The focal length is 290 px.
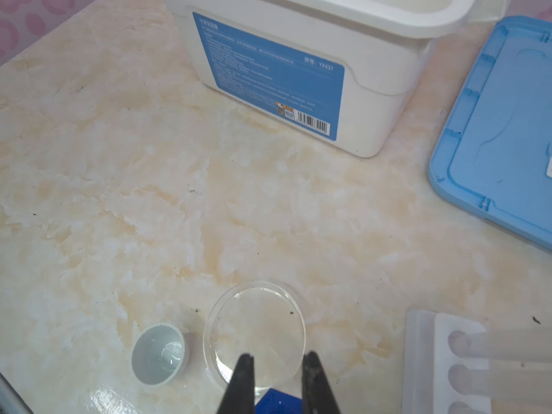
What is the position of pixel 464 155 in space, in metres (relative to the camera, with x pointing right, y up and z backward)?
(0.217, 0.056, -0.339)

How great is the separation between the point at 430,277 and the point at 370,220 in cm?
7.6

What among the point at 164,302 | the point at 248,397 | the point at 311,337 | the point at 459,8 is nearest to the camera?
the point at 248,397

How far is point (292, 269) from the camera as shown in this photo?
0.30 meters

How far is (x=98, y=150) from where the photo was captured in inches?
15.17

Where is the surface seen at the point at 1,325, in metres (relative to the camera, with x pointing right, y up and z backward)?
(-0.274, -0.110, -0.291)

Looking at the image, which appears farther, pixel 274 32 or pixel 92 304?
pixel 92 304

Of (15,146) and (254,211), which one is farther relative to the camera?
(15,146)

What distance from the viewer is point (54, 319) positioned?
0.29m

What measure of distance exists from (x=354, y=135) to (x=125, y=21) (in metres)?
0.47

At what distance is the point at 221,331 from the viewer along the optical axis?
0.28 meters

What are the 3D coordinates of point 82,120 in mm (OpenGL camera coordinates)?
(-274, 115, -413)

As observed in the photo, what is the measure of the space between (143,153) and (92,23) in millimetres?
324

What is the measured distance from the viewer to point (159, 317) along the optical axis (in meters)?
0.28

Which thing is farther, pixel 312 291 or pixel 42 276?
pixel 42 276

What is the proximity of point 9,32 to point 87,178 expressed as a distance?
1.354 ft

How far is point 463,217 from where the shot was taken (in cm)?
31.1

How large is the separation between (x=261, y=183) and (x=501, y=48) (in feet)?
1.29

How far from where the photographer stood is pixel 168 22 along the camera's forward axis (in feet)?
1.66

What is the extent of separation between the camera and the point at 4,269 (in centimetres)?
31.8

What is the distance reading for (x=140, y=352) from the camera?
239mm

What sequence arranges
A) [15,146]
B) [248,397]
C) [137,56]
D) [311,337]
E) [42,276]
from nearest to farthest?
[248,397] < [311,337] < [42,276] < [15,146] < [137,56]

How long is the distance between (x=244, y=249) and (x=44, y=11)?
635 mm
